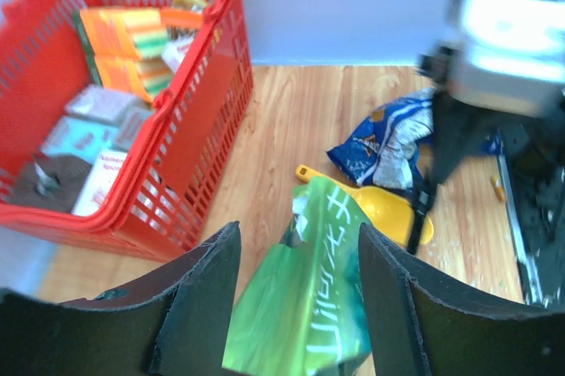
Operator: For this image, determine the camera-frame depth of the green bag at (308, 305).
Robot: 0.284 meters
